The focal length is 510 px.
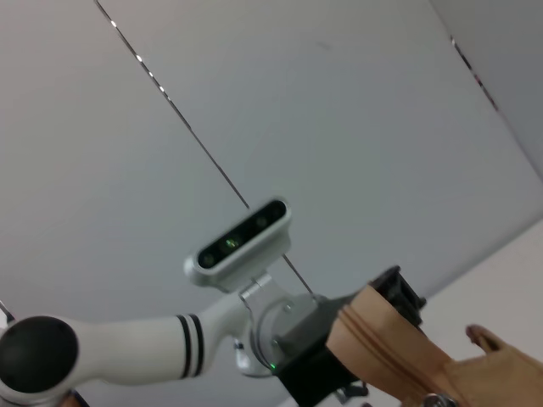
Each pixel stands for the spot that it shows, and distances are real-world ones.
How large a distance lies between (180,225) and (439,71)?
1.573 feet

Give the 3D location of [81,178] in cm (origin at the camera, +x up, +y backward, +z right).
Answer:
(4.0, -78.6, -29.7)

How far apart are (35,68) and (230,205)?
1.155ft

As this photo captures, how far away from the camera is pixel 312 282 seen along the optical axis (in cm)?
83.7

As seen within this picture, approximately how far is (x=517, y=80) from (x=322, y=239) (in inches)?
14.83

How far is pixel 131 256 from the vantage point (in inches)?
31.57

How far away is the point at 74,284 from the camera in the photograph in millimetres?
796

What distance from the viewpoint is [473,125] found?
2.761ft

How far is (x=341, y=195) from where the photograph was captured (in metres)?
0.828

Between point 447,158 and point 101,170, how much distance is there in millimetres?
549

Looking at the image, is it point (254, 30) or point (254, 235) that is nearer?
point (254, 235)

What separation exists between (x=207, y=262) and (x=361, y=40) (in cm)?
52.7

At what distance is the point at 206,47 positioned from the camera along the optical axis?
789mm

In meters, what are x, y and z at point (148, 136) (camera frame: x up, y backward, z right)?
(0.104, -0.790, -0.197)

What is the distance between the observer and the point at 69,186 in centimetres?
78.5

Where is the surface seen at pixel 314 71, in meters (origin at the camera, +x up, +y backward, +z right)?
(0.209, -0.807, 0.058)

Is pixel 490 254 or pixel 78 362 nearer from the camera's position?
pixel 78 362

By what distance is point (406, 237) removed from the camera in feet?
2.772

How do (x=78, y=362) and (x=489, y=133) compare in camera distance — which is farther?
(x=489, y=133)

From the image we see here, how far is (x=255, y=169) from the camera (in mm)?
810

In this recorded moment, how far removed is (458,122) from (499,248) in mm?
219
